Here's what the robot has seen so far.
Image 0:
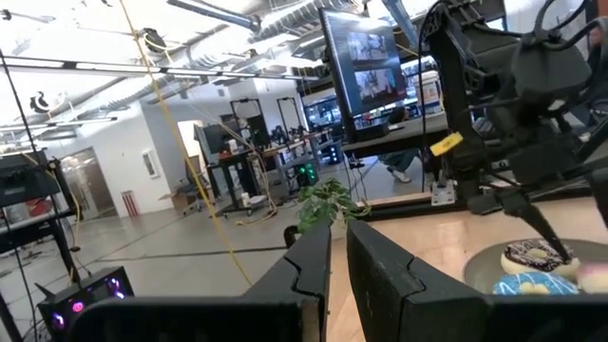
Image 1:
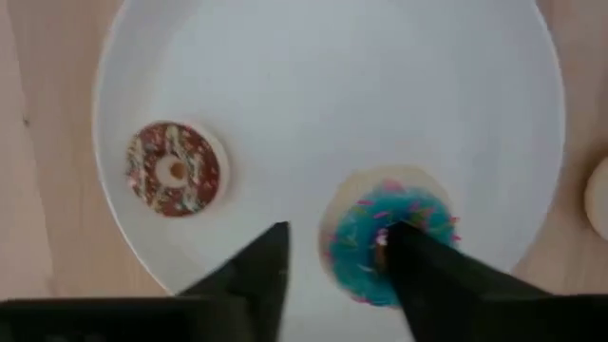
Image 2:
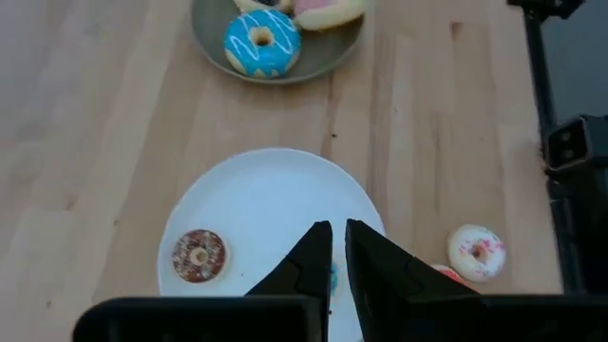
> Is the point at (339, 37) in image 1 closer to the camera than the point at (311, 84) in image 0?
Yes
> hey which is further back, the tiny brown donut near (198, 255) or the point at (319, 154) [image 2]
point at (319, 154)
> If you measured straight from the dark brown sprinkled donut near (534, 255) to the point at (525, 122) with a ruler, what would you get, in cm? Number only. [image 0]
17
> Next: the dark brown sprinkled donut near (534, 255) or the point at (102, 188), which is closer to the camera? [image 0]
dark brown sprinkled donut near (534, 255)
